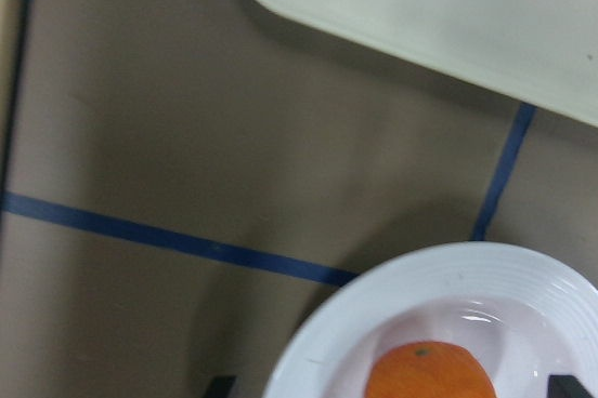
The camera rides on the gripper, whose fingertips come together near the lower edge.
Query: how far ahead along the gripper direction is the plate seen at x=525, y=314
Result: 4.7 in from the fingertips.
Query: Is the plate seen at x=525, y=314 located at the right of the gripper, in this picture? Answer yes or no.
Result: Yes.
